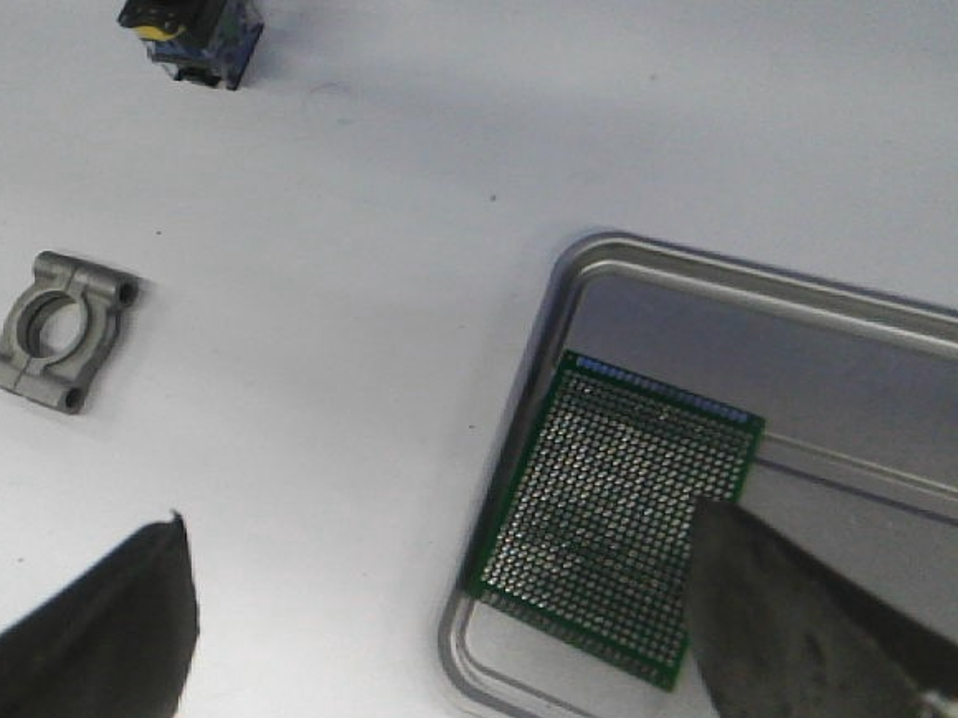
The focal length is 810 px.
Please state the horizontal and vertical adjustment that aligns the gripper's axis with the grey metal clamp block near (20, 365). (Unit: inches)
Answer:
left 5.7 inches, then down 1.3 inches
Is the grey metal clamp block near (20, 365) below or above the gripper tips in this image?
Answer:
above
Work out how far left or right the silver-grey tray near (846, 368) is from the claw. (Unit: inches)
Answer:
right 4.6 inches
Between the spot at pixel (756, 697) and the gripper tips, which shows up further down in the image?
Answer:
the spot at pixel (756, 697)
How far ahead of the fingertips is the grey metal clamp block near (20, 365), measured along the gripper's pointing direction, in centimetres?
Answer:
16.5 centimetres
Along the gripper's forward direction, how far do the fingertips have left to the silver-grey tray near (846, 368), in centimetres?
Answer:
12.2 centimetres
